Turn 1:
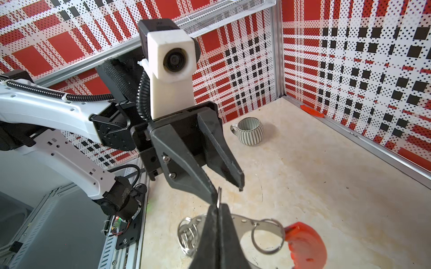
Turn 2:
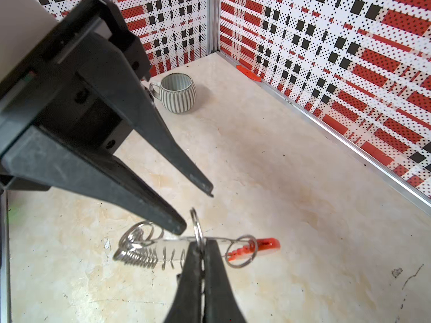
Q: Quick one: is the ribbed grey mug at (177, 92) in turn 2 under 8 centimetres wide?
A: No.
